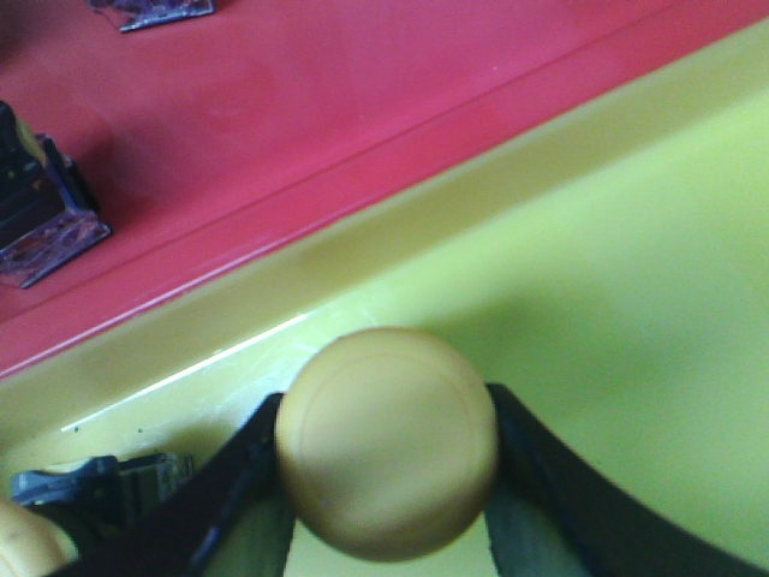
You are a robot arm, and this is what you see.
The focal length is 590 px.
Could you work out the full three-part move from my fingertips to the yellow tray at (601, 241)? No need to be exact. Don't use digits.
Right by six centimetres / up by two centimetres / forward by seven centimetres.
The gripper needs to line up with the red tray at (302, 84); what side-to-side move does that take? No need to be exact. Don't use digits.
Left by three centimetres.
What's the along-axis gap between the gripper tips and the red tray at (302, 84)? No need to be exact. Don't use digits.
Ten centimetres.
